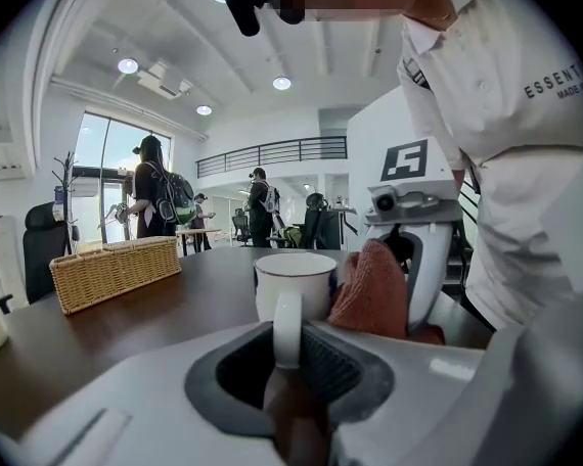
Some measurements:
The nearer to the camera, of the cloth seen at (371, 290) and the mug seen at (295, 281), is the cloth.
Taking depth into account, the mug seen at (295, 281) and the point at (318, 199) are one hundred sixty-nine centimetres apart.
The range from the camera to the point at (227, 127) is four hundred ninety-three centimetres.
The point at (287, 129) is farther from the camera than the point at (318, 199) by two hundred ninety centimetres.
The distance between the lens and the point at (216, 115) is four hundred eighty-five centimetres.
In terms of distance to the camera, between the point at (149, 324) and the point at (189, 300) the larger belongs to the point at (189, 300).
The depth of the point at (238, 115) is four hundred seventy-six centimetres.
